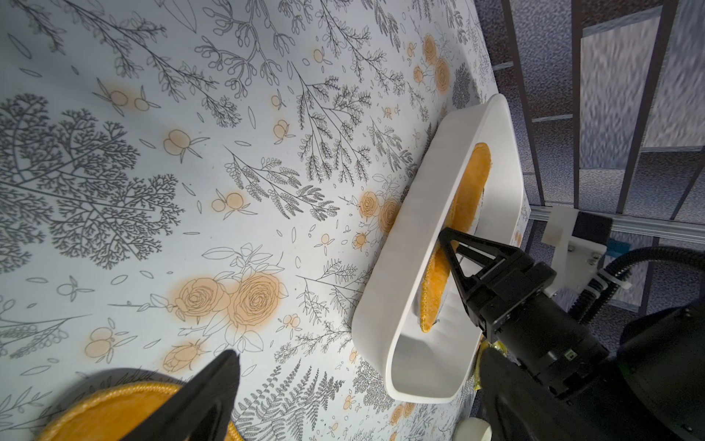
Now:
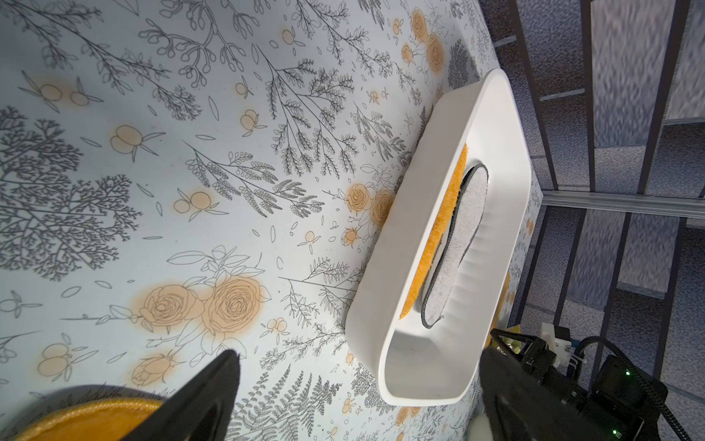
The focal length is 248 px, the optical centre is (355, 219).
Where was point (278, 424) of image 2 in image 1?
[286, 416]
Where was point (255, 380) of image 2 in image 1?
[268, 372]
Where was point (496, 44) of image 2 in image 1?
[494, 68]
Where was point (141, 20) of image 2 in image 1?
[197, 37]
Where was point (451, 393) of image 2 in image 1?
[444, 393]
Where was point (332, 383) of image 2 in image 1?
[335, 379]
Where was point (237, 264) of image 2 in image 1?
[261, 261]
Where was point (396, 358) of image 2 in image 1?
[397, 357]
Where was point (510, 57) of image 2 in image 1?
[506, 80]
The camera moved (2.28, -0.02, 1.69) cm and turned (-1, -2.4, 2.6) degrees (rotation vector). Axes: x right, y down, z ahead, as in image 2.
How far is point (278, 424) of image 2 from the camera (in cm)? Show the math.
In image 1: (286, 416)
Lens distortion: small, but non-square pixels can throw off triangulation
Depth by eye ≈ 23.0 cm
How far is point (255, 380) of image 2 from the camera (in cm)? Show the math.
In image 1: (268, 372)
Lens distortion: small, but non-square pixels can throw off triangulation
Depth by eye ≈ 20.8 cm
